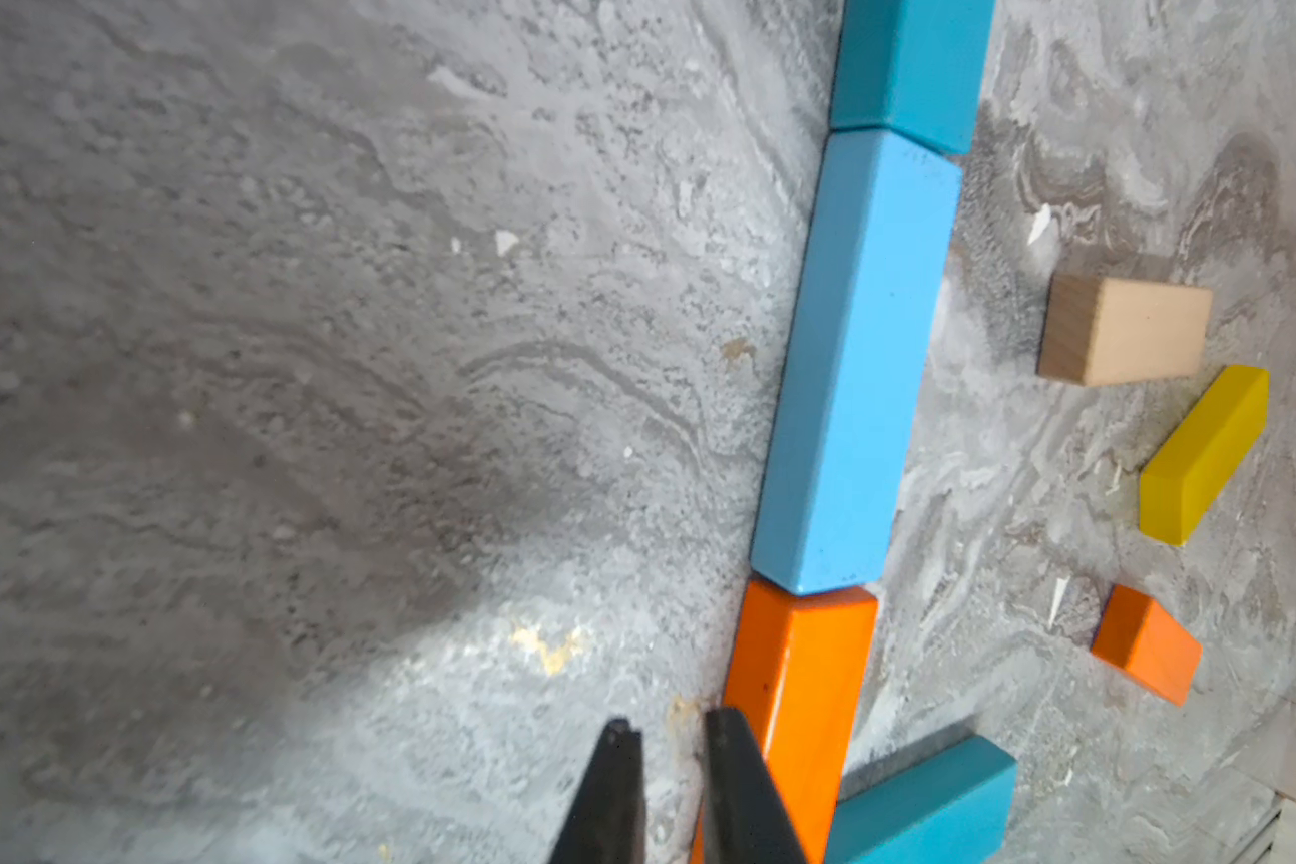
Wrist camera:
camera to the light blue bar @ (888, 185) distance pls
13 centimeters.
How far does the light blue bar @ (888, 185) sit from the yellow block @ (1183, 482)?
21 centimeters.
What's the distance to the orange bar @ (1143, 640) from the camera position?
26 centimeters.
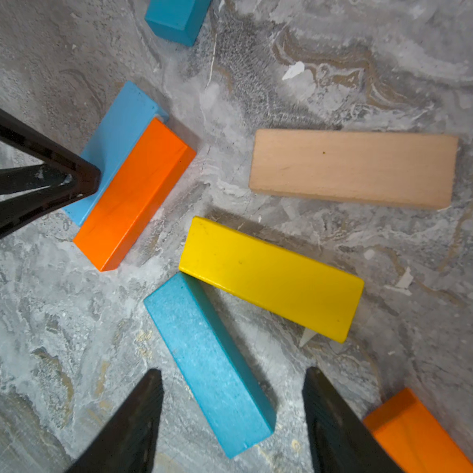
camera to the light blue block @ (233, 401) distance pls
14 centimeters.
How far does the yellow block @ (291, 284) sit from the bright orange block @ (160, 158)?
10 centimeters.
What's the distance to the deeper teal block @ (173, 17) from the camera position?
15 centimeters.
